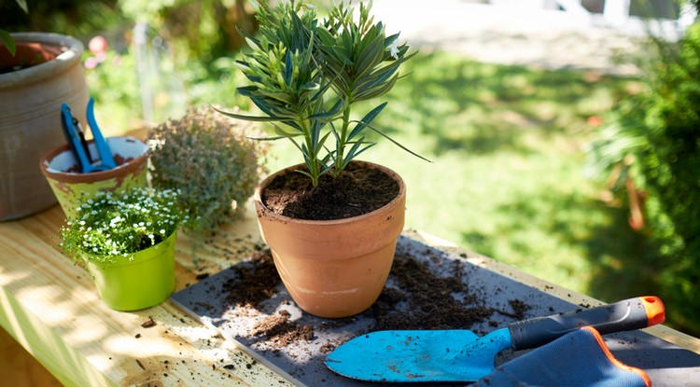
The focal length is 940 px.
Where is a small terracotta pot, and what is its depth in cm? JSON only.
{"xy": [333, 253], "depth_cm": 93.6}
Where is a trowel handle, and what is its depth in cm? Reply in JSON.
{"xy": [588, 318], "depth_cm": 88.9}
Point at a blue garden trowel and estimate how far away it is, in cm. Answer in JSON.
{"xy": [470, 347], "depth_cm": 89.6}
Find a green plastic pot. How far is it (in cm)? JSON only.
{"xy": [137, 278], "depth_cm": 99.9}
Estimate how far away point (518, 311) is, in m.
0.988
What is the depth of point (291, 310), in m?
1.013
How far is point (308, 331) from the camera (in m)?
0.972
